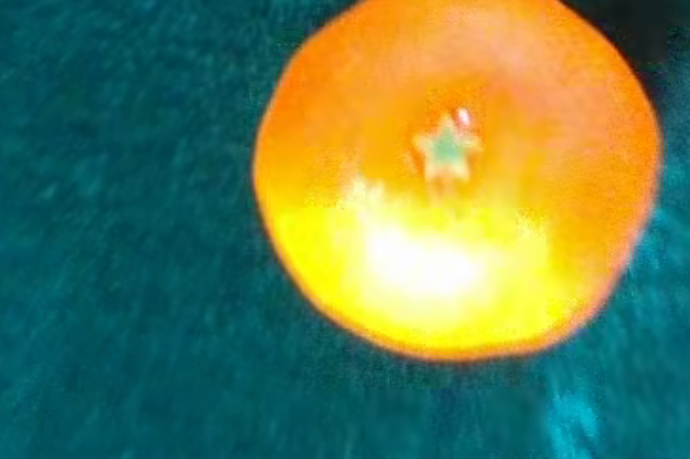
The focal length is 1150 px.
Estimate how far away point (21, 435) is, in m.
0.27
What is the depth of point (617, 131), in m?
0.20
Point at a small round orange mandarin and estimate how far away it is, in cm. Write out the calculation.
Location: (456, 163)
Opposite edges: (282, 78), (632, 252)
Size in the image = √((632 - 282)² + (252 - 78)²) = 391 px
Actual size ≈ 7.1 cm
Distance from the camera = focal length × actual size / size in the image = 1150 × 7.1 / 391 = 20.9 cm
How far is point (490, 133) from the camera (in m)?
0.20
